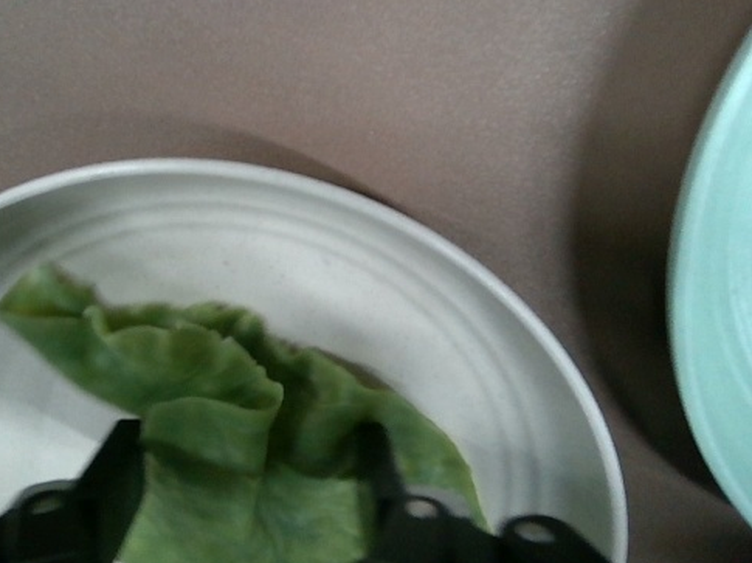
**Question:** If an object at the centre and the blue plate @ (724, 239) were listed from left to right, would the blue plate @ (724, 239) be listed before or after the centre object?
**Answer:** after

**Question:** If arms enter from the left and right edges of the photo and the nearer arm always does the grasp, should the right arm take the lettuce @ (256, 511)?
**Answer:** no

